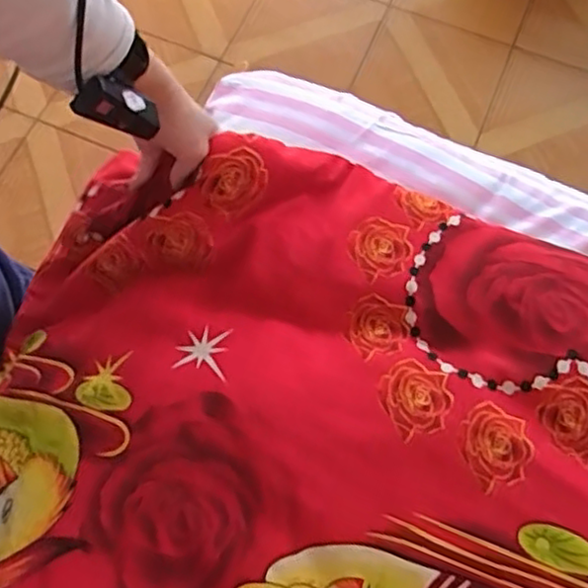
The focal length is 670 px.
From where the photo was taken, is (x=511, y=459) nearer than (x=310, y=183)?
Yes

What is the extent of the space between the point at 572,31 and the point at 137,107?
4.745 ft

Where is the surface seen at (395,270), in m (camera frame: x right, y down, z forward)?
(0.101, -0.025, 0.667)

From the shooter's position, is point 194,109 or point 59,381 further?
point 59,381

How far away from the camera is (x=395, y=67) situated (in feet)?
4.767

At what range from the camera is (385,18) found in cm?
144.1

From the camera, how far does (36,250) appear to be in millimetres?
1294

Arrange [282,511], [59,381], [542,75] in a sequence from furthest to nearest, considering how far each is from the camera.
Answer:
1. [542,75]
2. [59,381]
3. [282,511]

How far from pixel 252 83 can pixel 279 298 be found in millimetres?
331

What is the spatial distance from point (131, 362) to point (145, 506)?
0.125m

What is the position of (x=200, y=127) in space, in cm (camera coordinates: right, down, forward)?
(-8.7, -15.4, 60.9)

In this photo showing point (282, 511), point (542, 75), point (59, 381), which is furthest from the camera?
point (542, 75)

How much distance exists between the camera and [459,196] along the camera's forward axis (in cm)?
77.2

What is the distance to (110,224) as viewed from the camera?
71.5 centimetres

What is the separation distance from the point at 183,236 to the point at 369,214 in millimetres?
189

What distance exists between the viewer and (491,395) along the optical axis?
2.052ft

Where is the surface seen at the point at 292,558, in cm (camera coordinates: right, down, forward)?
(-0.1, 21.8, 59.1)

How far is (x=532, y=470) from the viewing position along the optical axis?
0.602m

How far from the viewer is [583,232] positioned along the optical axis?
77.2 centimetres

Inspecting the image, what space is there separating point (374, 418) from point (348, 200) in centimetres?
22.0

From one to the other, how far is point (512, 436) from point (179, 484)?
294mm

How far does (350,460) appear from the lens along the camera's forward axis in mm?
606

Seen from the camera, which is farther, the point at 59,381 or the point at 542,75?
the point at 542,75
